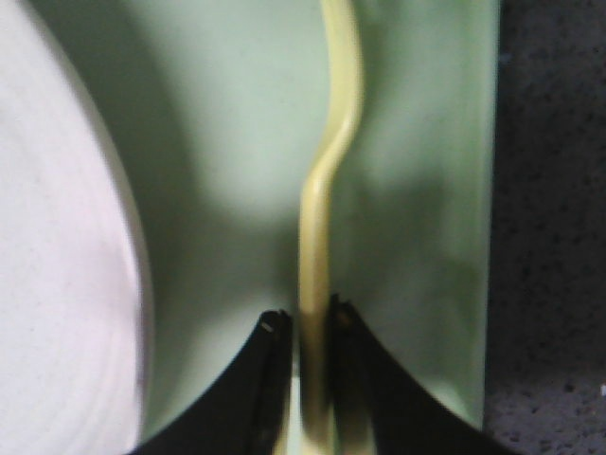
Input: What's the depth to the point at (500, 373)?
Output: 12.4 centimetres, roughly.
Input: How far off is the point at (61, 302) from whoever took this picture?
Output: That's 13.5 centimetres.
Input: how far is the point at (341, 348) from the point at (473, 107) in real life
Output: Roughly 6.1 centimetres.
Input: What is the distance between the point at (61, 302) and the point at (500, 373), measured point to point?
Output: Close to 12.3 centimetres.
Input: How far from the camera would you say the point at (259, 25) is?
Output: Close to 11.2 centimetres.
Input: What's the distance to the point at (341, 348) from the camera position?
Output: Roughly 9.4 centimetres.
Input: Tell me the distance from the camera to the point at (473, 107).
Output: Its depth is about 10.6 centimetres.
